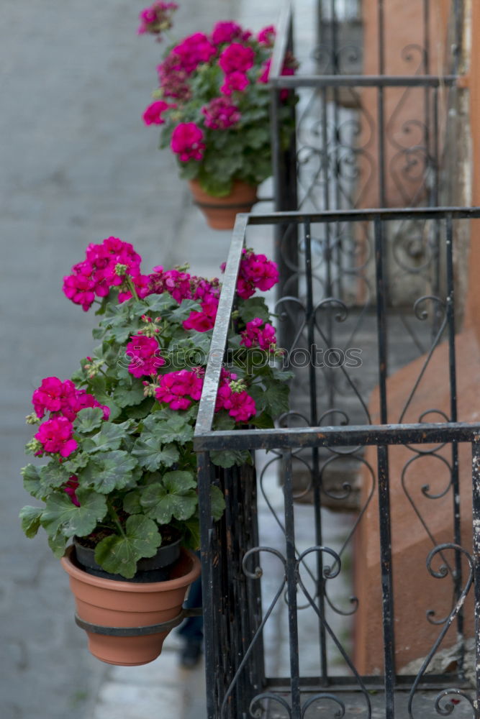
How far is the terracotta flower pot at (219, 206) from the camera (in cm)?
825.0
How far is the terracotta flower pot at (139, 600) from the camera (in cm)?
424.2
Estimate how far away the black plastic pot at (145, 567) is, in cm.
415.6
